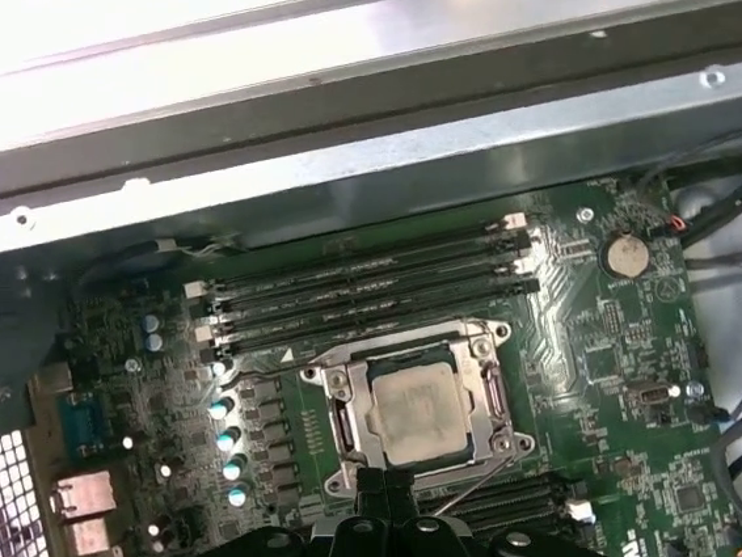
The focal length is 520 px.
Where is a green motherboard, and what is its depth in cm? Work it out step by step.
Location: (197, 361)
Edge pixels: (114, 483), (705, 380)
Size in the image = sqrt((705 - 114)**2 + (483 - 380)**2) = 600 px
Physical size ~ 28.2 cm
Depth = focal length * physical size / size in the image = 520 * 28.2 / 600 = 24.4 cm
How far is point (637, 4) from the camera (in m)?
0.28
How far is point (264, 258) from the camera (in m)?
0.25
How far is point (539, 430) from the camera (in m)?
0.25
